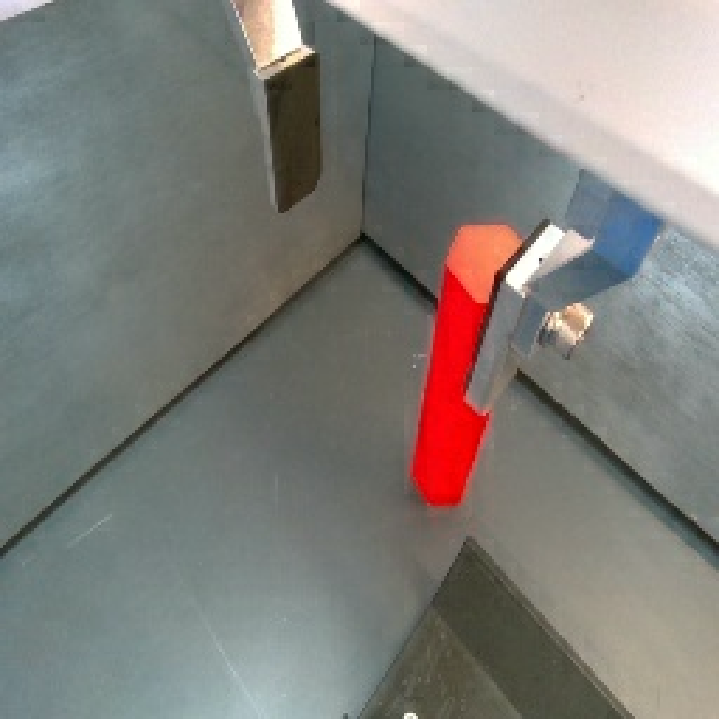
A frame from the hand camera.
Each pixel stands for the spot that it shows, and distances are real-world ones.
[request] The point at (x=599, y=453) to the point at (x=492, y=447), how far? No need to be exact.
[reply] 77mm
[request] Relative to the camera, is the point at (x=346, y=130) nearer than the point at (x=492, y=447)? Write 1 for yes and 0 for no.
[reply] 0
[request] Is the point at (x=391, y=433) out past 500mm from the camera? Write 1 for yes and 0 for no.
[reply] 0
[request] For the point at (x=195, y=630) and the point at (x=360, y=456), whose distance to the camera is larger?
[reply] the point at (x=360, y=456)
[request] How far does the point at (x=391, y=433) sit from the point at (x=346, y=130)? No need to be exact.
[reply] 211mm
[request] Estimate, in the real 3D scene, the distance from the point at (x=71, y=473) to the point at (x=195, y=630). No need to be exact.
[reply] 121mm
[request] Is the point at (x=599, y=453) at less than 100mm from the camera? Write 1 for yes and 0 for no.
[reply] 0
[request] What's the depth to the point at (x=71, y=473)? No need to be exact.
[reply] 296mm
